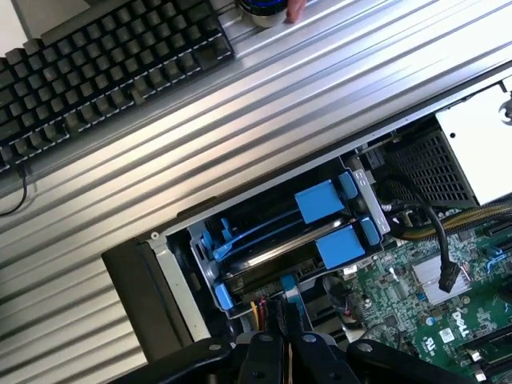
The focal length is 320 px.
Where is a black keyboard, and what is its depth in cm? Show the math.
Location: (125, 52)
Endpoints: (72, 19), (117, 112)
Apparent size = √((117 − 72)² + (112 − 19)²) = 103 px
Physical size ≈ 11.8 cm
Depth = focal length × physical size / apparent size = 320 × 11.8 / 103 = 36.7 cm
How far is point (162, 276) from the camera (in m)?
0.200
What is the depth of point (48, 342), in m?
0.388
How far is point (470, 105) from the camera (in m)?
0.189
